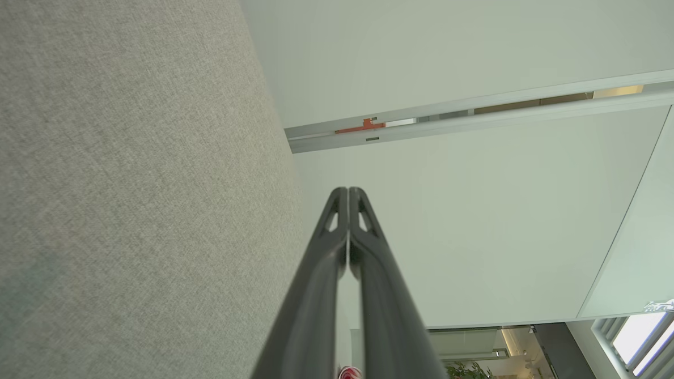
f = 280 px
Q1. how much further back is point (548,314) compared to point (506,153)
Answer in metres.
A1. 0.341

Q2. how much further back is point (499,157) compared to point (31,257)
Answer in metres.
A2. 0.633

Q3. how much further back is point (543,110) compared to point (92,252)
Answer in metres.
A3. 0.539

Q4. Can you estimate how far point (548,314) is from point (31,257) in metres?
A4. 1.453

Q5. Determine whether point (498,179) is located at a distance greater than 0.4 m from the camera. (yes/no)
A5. Yes.

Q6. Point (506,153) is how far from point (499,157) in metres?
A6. 0.020

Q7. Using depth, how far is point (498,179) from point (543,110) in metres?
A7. 0.209

